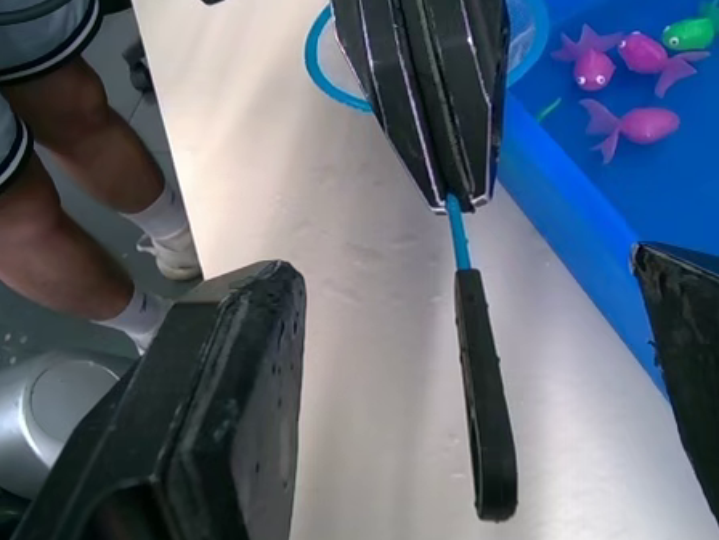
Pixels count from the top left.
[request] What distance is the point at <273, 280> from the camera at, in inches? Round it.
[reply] The camera is 3 inches from the point at <273, 280>.
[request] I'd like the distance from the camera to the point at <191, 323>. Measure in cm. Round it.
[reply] 7 centimeters from the camera.
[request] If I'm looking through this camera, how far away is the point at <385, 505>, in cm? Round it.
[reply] Around 24 centimeters.
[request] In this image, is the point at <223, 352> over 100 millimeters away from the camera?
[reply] no
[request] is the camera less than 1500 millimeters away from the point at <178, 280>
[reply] yes
